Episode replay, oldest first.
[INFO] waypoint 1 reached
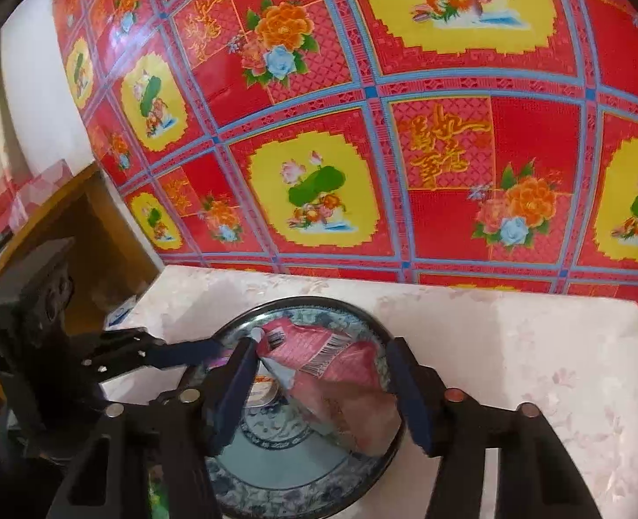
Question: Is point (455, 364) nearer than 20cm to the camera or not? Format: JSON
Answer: {"answer": true}

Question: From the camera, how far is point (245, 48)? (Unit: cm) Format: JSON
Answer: {"answer_cm": 15.0}

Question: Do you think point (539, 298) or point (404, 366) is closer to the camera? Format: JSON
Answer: {"answer": "point (404, 366)"}

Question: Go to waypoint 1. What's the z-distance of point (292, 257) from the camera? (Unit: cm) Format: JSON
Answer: {"answer_cm": 29.1}

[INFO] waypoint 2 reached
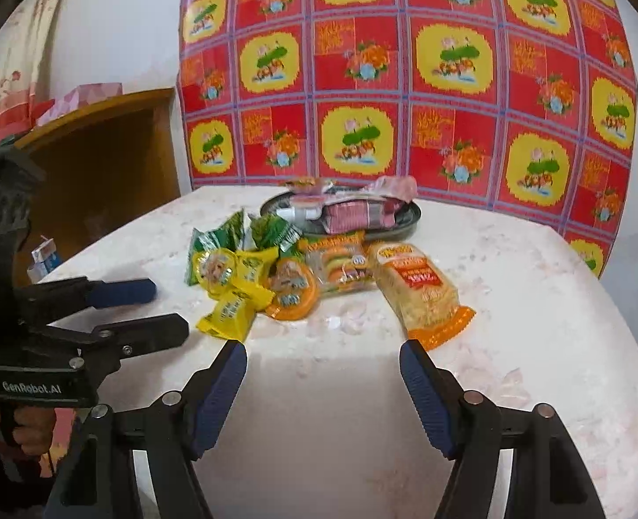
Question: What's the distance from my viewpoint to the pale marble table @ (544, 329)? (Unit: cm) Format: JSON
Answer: {"answer_cm": 13.2}

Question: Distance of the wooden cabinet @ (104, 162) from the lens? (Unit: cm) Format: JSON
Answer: {"answer_cm": 52.3}

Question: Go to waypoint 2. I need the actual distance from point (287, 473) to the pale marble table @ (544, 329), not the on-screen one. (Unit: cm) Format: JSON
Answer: {"answer_cm": 17.9}

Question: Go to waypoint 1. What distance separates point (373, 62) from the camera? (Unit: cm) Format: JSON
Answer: {"answer_cm": 13.3}

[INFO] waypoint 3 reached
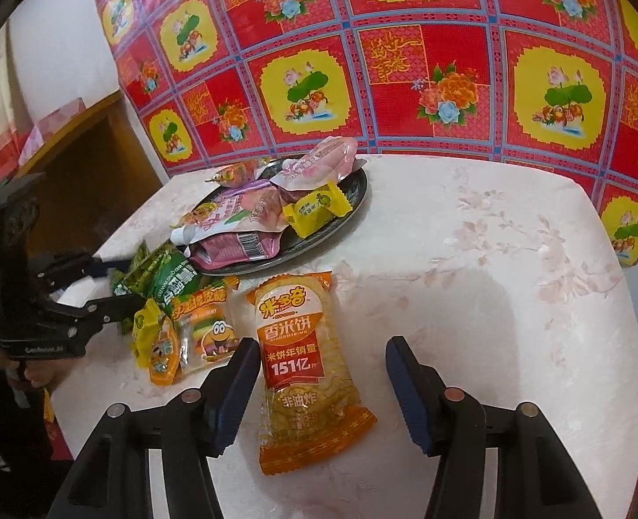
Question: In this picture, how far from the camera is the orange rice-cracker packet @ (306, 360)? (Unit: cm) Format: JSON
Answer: {"answer_cm": 11.0}

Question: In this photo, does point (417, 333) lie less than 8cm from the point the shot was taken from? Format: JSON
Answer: {"answer": false}

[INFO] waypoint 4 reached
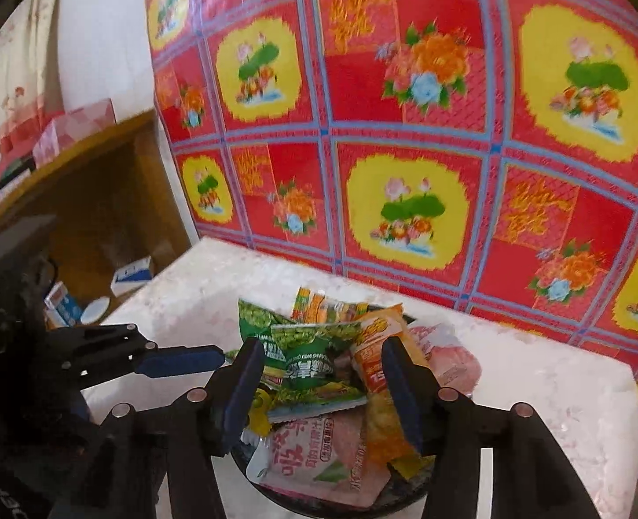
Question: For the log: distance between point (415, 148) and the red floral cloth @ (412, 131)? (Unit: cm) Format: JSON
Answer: {"answer_cm": 1.5}

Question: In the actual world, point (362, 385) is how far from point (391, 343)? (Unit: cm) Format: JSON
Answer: {"answer_cm": 5.3}

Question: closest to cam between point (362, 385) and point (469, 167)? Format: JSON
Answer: {"answer": "point (362, 385)"}

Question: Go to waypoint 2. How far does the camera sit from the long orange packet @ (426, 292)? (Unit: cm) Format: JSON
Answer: {"answer_cm": 15.2}

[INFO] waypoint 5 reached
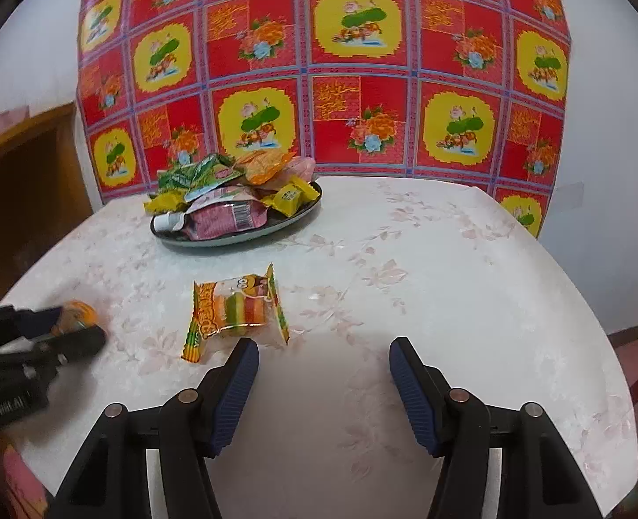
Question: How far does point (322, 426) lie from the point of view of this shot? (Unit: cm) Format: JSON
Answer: {"answer_cm": 9.7}

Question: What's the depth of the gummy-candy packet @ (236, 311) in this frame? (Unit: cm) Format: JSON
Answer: {"answer_cm": 12.8}

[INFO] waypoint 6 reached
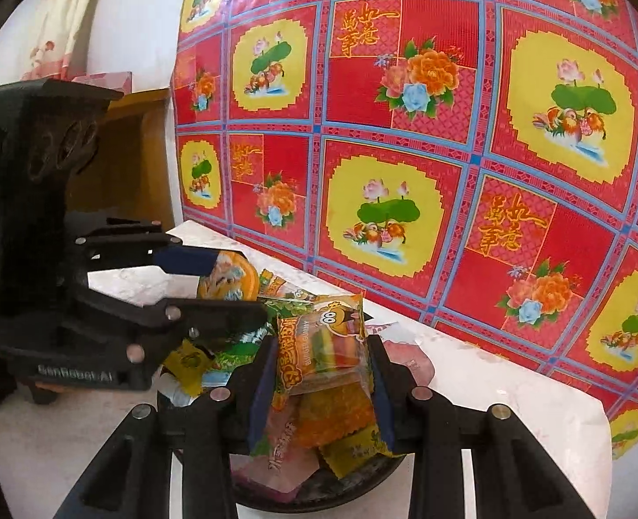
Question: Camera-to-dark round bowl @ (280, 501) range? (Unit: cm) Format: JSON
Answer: {"answer_cm": 9.1}

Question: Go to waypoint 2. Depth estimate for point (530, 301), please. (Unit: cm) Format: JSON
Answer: {"answer_cm": 15.9}

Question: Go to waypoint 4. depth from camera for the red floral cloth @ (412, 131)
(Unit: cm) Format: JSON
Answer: {"answer_cm": 18.7}

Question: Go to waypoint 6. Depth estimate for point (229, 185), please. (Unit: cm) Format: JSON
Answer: {"answer_cm": 35.0}

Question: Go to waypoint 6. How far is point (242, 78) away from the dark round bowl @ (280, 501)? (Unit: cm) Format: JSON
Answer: {"answer_cm": 38.2}

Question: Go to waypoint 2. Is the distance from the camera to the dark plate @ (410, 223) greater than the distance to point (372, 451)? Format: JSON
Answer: {"answer": true}

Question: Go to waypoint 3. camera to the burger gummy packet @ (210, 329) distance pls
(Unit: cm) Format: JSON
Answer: {"answer_cm": 13.4}

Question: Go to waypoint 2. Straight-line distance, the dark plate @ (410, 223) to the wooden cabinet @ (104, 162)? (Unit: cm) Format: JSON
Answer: {"answer_cm": 75.8}

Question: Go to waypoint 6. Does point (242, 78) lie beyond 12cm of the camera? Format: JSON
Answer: {"answer": true}

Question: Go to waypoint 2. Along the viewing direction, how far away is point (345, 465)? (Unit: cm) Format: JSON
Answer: {"answer_cm": 8.6}

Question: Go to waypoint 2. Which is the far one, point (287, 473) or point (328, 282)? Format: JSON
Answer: {"answer": "point (328, 282)"}

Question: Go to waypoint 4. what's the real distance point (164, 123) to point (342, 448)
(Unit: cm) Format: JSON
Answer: {"answer_cm": 47.0}

